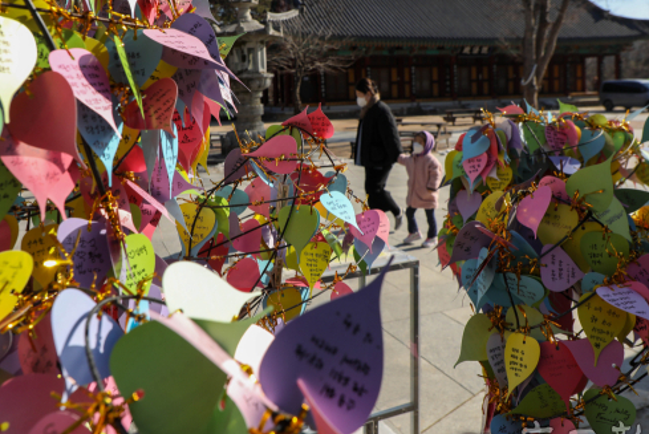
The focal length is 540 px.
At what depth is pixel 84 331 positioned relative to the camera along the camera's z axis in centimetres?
53

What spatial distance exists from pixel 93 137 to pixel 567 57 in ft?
99.0

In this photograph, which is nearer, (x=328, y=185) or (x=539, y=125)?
(x=328, y=185)

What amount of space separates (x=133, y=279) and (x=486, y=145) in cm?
150

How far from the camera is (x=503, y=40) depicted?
22747 millimetres

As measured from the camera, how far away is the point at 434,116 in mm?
22888

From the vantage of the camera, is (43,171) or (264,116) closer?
(43,171)

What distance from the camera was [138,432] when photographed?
0.48 metres

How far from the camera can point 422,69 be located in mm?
24538

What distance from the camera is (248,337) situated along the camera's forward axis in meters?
0.61

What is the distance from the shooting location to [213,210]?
1.40 meters

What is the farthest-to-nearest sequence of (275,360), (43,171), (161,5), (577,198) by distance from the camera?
(577,198) → (161,5) → (43,171) → (275,360)

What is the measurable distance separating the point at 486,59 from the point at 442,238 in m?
25.2

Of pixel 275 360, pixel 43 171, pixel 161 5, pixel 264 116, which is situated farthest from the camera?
pixel 264 116

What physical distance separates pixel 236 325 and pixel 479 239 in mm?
1203

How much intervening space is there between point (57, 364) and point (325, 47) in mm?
17515

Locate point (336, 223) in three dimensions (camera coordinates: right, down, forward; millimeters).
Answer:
(36, 21, 1689)

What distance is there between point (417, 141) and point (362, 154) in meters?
0.60

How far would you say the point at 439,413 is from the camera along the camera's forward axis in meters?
2.83

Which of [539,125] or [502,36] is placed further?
[502,36]

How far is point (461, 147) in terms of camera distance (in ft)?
7.15

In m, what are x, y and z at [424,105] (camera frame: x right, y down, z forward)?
(4.33, -4.88, 23.94)

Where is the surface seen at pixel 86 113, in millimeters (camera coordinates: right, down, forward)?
(-329, -143, 731)
